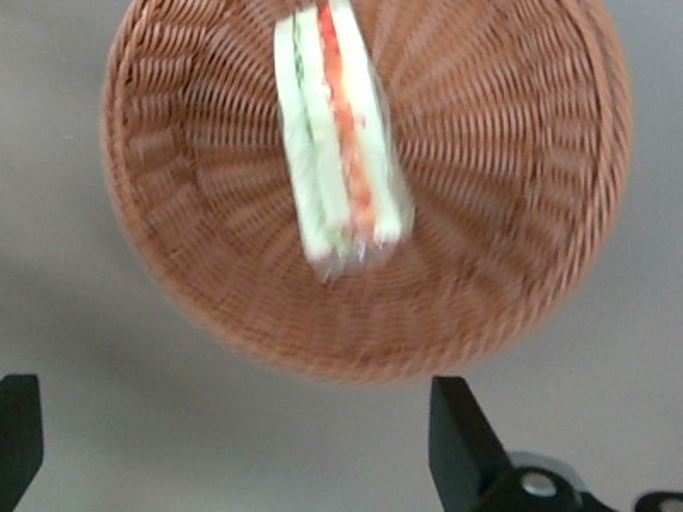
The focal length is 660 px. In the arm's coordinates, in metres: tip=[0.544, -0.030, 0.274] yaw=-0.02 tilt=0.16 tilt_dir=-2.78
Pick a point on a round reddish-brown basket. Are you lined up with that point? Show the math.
Round reddish-brown basket: pixel (487, 31)
Going straight down, the gripper lands at: (308, 211)
Offset right in the picture ≈ 0.093 m
Offset up in the picture ≈ 0.081 m
Picture right, in the arm's axes = (cos(yaw), sin(yaw)) = (cos(-0.02), sin(-0.02)) = (1.000, -0.020)
Picture up, in the arm's axes = (-sin(yaw), cos(yaw)) = (0.020, 1.000)
Move = offset right * picture right + offset up * picture up = 0.093 * (1.000, -0.020) + 0.081 * (0.020, 1.000) = (0.095, 0.079) m
Target = tip + move = (0.544, -0.030) + (0.095, 0.079) = (0.639, 0.049) m
Distance to move = sqrt(0.095^2 + 0.079^2) = 0.124 m
Lined up (within 0.02 m)? 0.124 >= 0.02, so no
